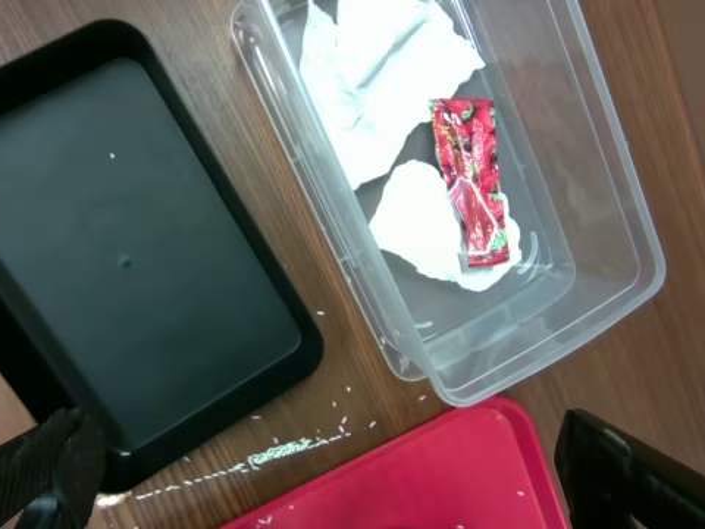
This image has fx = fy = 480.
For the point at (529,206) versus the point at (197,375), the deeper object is the point at (529,206).
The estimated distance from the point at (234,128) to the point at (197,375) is 19 cm.
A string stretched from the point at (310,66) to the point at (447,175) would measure 13 cm.
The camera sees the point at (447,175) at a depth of 38 cm.
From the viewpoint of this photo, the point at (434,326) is 40 cm away.
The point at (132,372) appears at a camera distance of 34 cm.
